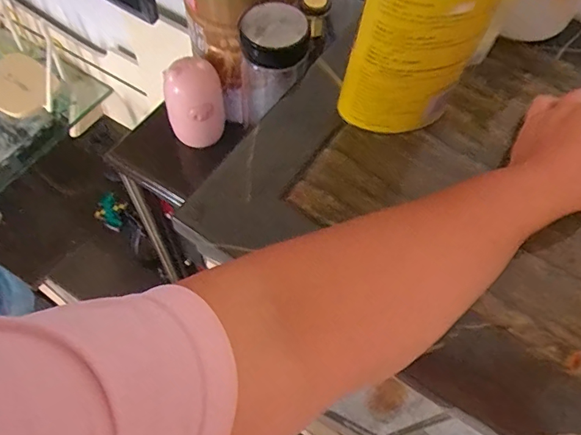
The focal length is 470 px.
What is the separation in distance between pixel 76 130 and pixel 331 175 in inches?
41.42

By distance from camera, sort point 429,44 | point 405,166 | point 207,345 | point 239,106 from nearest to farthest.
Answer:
point 207,345
point 429,44
point 405,166
point 239,106

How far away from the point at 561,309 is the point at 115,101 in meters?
1.15

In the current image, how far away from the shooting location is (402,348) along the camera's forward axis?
29.0cm

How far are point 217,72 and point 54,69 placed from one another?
0.81m

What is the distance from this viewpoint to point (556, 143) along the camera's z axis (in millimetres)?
348

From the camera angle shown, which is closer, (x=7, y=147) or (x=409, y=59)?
(x=409, y=59)

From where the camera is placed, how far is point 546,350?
0.33 m

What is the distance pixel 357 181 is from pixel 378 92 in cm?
7.2

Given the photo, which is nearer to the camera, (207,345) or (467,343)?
(207,345)

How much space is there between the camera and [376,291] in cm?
27.6

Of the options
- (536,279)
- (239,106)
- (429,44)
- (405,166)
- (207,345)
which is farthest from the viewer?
(239,106)

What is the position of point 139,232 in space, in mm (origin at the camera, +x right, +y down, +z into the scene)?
(-310, 31, 975)

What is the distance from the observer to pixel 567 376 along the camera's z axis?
327mm

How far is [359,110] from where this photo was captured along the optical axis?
1.282 feet

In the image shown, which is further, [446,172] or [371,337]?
[446,172]

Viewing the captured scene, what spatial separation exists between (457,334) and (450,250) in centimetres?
7.5

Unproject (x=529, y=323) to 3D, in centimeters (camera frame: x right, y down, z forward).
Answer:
(17.2, 7.7, 34.1)

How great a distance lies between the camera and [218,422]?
21.8cm

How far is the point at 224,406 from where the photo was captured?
21.9 cm

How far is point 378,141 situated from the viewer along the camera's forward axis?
0.41m

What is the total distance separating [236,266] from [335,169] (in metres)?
0.15

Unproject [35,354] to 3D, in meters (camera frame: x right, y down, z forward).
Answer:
(-0.099, 0.053, 0.184)
